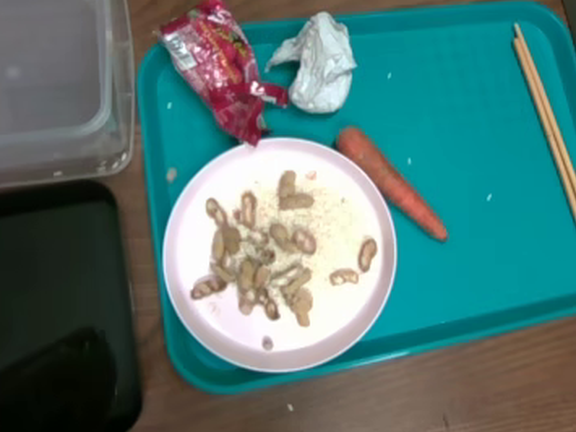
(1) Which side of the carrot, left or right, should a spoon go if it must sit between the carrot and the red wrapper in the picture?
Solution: left
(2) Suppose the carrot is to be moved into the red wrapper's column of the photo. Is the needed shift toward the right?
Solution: no
